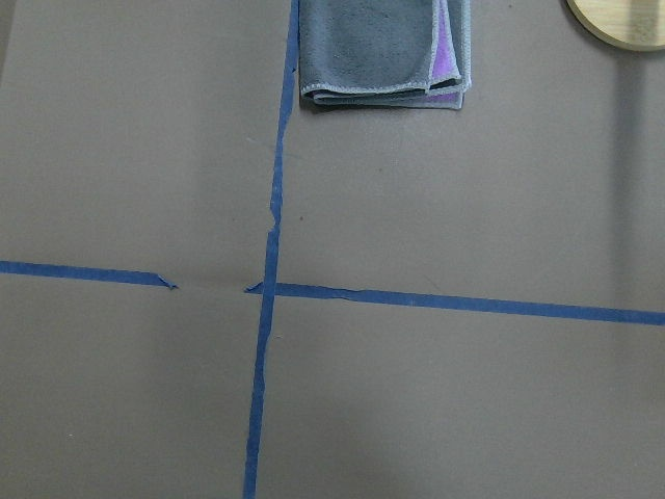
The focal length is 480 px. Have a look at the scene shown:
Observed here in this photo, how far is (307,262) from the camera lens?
380 millimetres

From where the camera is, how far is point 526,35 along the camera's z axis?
39.0 cm

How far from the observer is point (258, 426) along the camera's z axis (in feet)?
1.217

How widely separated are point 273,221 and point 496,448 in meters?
0.244

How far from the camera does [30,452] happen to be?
1.227 feet

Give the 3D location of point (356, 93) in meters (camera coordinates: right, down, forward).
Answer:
(0.018, -0.120, 0.372)

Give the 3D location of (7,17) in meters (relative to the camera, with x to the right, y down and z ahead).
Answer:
(-0.276, -0.195, 0.404)

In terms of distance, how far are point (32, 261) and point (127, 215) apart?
0.085m

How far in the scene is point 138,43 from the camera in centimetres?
39.8

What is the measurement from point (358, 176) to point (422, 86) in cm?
8.3

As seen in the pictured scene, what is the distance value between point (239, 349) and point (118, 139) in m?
0.197

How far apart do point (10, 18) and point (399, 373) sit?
0.437 m

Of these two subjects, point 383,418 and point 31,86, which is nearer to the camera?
point 383,418

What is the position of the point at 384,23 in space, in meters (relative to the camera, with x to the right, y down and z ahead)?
(0.041, -0.178, 0.381)

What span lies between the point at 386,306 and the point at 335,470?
0.131m

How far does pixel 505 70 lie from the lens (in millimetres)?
388

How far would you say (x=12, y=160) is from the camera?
393mm

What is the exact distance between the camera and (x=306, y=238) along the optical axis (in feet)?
1.252

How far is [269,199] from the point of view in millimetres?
385

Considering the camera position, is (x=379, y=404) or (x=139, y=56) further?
(x=139, y=56)
